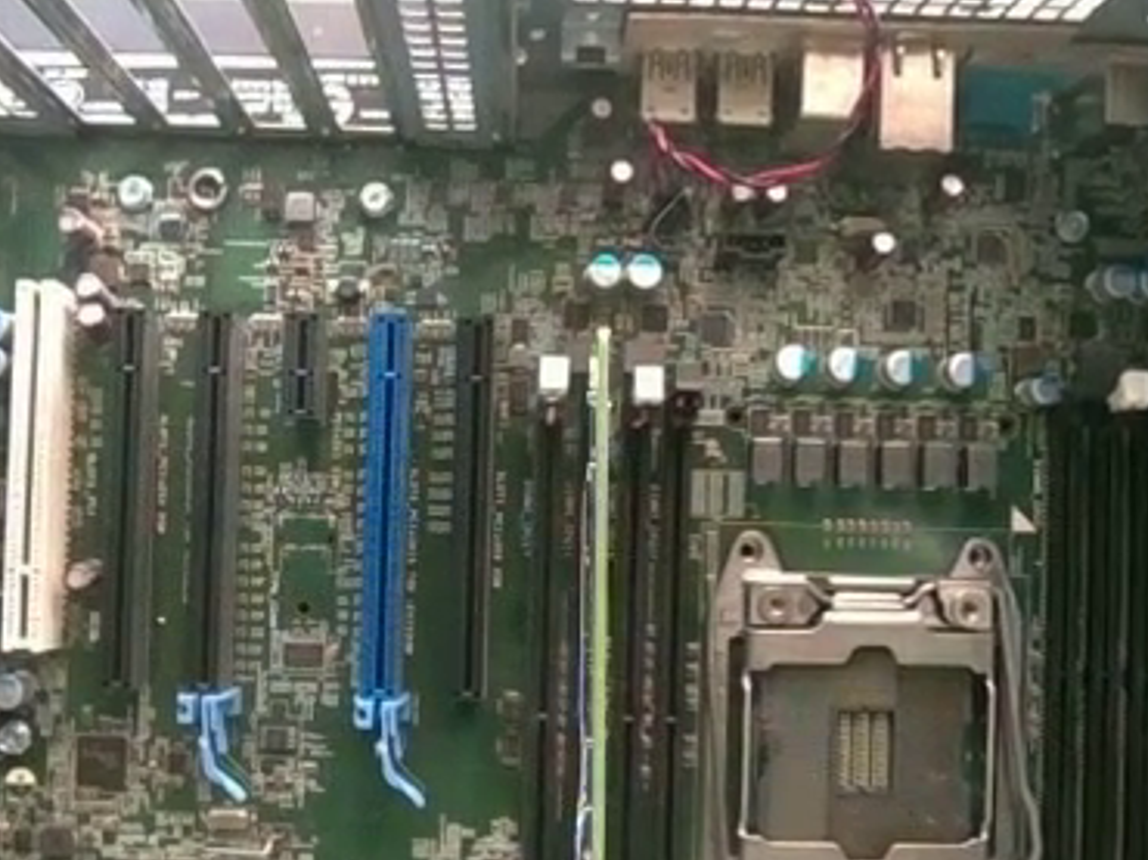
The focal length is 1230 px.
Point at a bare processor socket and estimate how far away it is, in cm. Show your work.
Pixel: (864, 737)
Endpoints: (705, 745), (1003, 754)
Size in pixels = √((1003 - 705)² + (754 - 745)²) = 298 px
True size ≈ 7.1 cm
Distance from the camera = focal length · true size / size in pixels = 1230 · 7.1 / 298 = 29.3 cm
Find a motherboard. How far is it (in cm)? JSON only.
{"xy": [293, 585], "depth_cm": 29.6}
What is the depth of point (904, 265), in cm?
30.1
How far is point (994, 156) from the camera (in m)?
0.303
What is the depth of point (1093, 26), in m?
0.267
